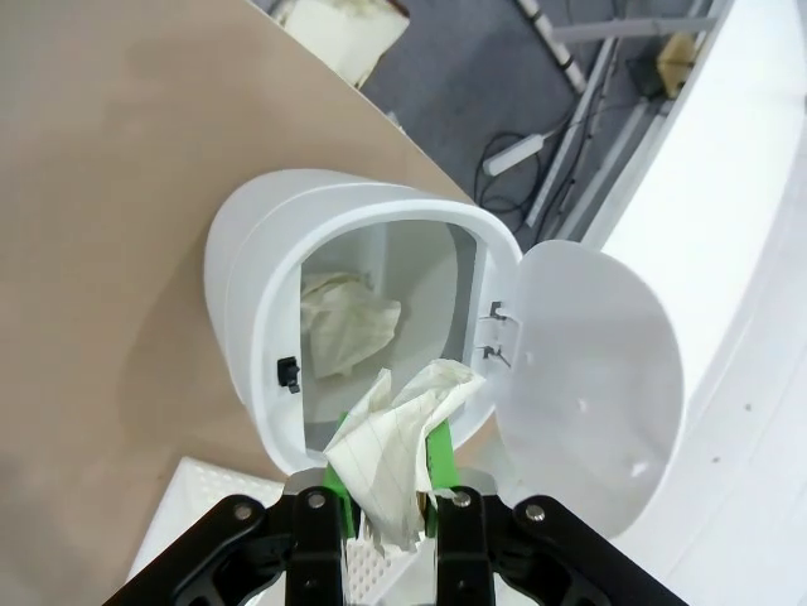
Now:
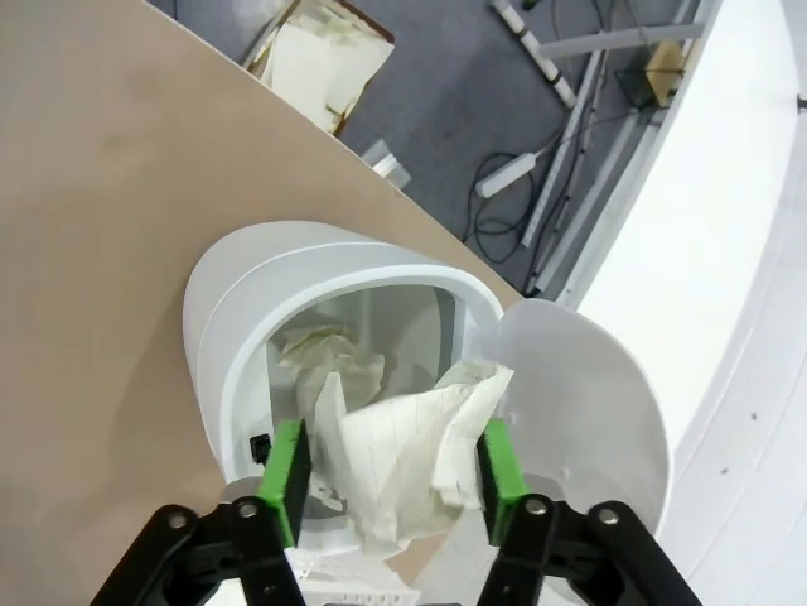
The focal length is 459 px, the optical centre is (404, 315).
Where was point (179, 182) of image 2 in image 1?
[208, 128]
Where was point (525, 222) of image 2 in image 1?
[530, 203]
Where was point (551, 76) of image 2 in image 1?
[563, 60]
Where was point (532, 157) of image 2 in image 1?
[540, 138]
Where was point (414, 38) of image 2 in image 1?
[429, 16]
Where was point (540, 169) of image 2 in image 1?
[547, 151]
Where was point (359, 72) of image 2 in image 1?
[374, 45]
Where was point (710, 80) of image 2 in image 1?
[721, 71]
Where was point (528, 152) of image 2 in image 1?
[537, 133]
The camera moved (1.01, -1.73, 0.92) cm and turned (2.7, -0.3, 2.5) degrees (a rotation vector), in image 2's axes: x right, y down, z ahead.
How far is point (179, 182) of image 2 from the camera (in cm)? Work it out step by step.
Same point in image 1: (208, 128)
Lens distortion: too large to triangulate
Depth by eye ≈ 22.9 cm
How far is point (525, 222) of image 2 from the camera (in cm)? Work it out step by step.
Same point in image 1: (530, 203)
Lens distortion: small
With the camera's turn undone = (530, 203) rotated by (-2.7, 0.3, -2.5) degrees = (527, 220)
Disparity in x = 527 − 525 = 2 px, too small to triangulate
Depth by eye ≈ 159.5 cm
